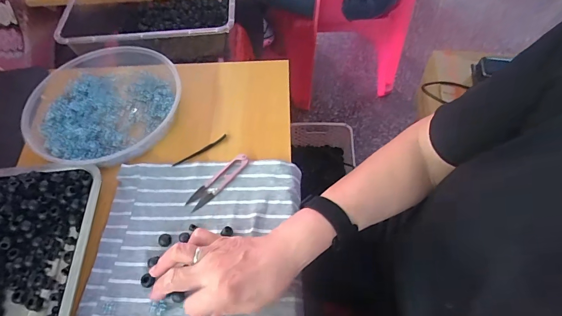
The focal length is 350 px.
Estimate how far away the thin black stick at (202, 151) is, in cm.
50.1
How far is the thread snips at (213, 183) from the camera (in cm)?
46.6
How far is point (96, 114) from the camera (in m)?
0.508
